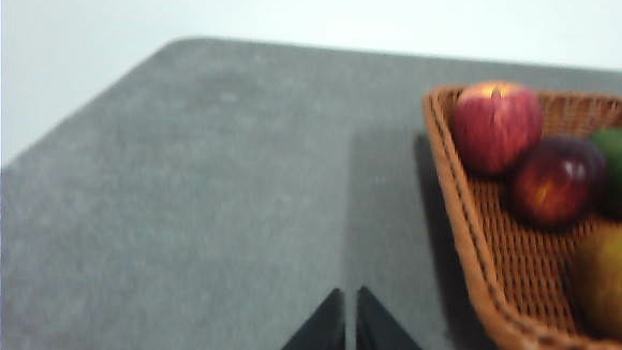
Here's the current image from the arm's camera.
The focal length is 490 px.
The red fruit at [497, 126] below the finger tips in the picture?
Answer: no
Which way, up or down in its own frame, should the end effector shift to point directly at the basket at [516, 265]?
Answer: down
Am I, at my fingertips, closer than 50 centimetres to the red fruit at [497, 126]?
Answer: yes
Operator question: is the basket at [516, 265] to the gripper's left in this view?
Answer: no
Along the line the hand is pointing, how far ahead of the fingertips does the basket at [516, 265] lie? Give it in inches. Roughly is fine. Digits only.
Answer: 7
